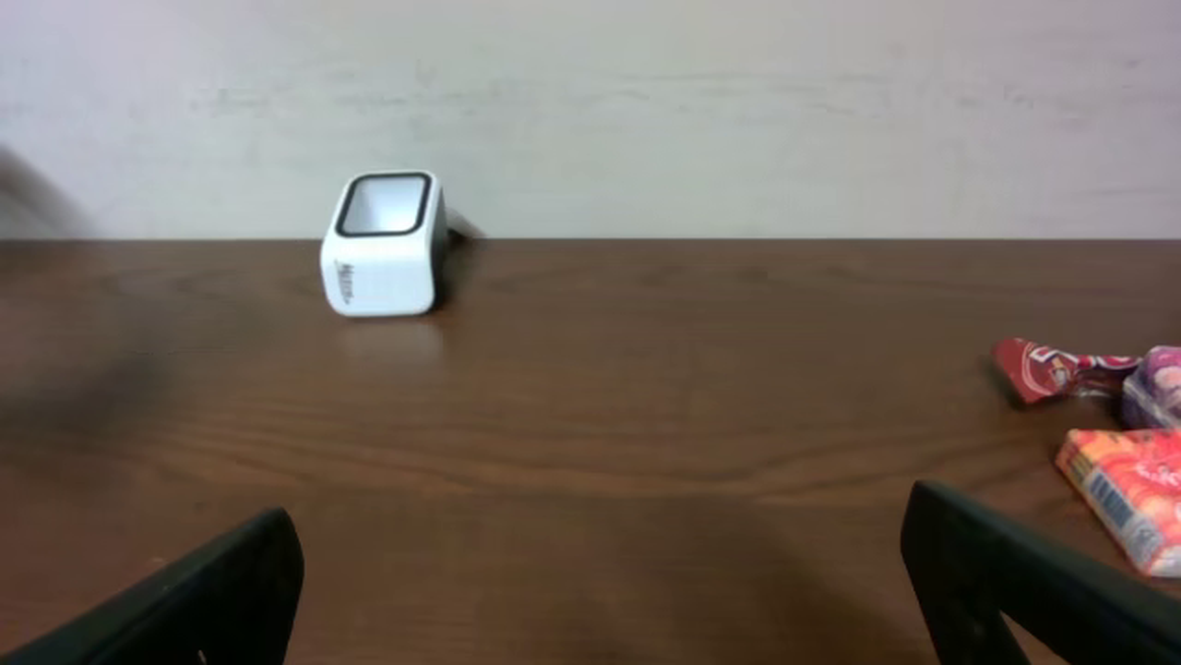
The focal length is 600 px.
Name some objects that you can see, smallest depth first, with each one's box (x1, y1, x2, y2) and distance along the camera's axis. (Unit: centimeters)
orange snack box: [1056, 430, 1181, 576]; 28.0 cm
purple snack package: [1122, 345, 1181, 429]; 32.0 cm
red candy wrapper: [993, 338, 1140, 405]; 35.3 cm
white plastic device: [321, 172, 447, 318]; 46.7 cm

